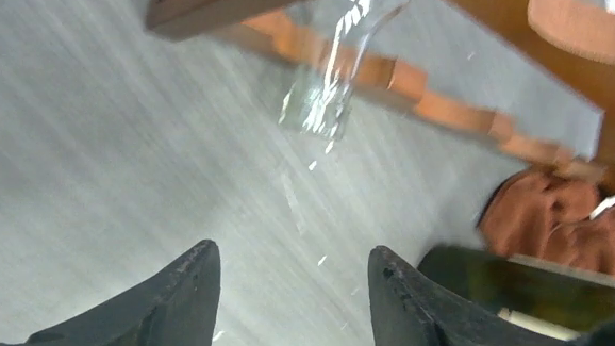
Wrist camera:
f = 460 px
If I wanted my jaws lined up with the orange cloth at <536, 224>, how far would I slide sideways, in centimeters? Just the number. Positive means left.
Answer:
-19.3
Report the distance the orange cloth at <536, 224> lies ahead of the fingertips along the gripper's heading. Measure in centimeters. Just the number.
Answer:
13.8
